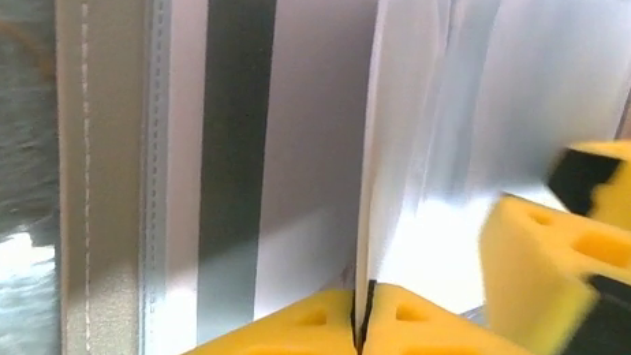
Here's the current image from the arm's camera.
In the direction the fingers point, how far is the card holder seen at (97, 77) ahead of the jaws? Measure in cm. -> 1.2 centimeters
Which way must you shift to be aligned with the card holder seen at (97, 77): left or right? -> left
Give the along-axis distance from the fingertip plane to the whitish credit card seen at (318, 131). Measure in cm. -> 2.9 centimeters
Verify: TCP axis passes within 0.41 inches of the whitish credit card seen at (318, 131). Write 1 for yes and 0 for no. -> 0
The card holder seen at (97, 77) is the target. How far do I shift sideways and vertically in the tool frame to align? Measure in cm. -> left by 4.3 centimeters and up by 4.0 centimeters
